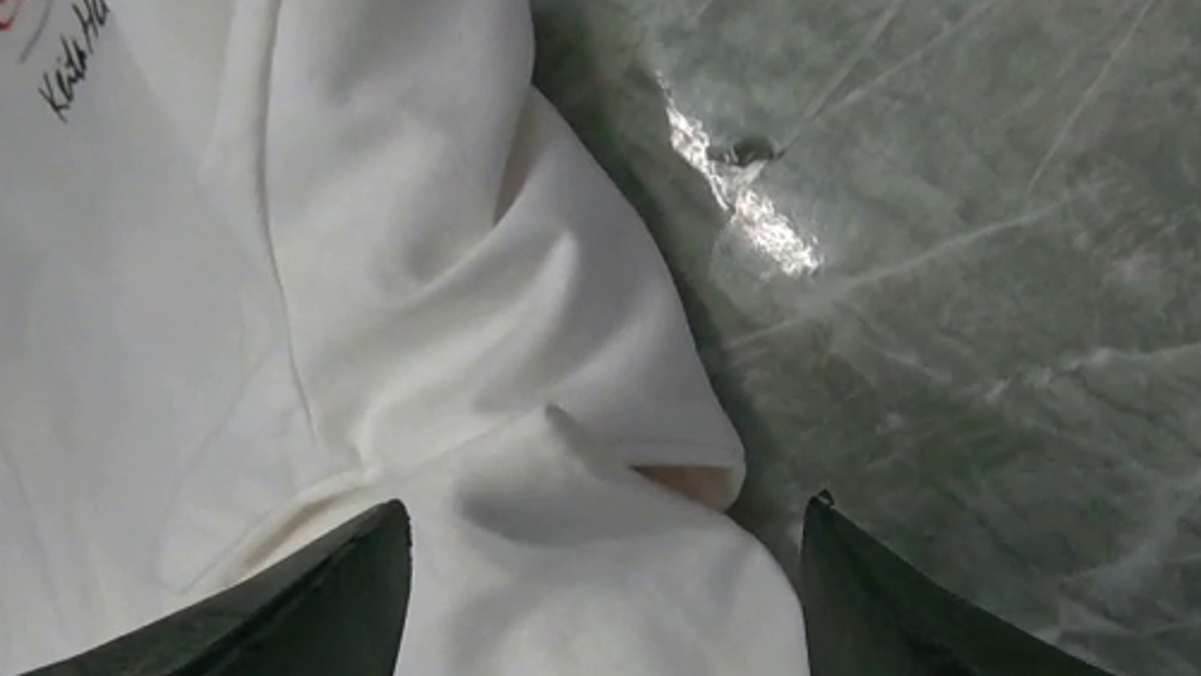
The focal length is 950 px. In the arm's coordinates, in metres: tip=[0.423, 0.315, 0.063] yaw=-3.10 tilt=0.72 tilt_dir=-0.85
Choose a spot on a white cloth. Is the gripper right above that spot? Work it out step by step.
White cloth: pixel (113, 372)
Where the gripper would land: (664, 481)
Gap right in the picture ≈ -0.201 m
Gap up in the picture ≈ -0.015 m (as if seen from straight overhead; perspective puts the point's pixel above the landing spot)
Picture right, in the arm's axes = (cos(yaw), sin(yaw)) = (cos(-3.10), sin(-3.10)) = (-0.999, -0.042)
Picture up, in the arm's axes = (-sin(yaw), cos(yaw)) = (0.042, -0.999)
Move = gap right × picture right + gap up × picture up = -0.201 × (-0.999, -0.042) + (-0.015) × (0.042, -0.999) = (0.200, 0.023) m
Goal = tip + move = (0.423, 0.315) + (0.200, 0.023) = (0.623, 0.338) m
Distance to move = √(0.200² + 0.023²) = 0.201 m
Lined up (within 0.02 m)? 0.201 ≥ 0.02, so no
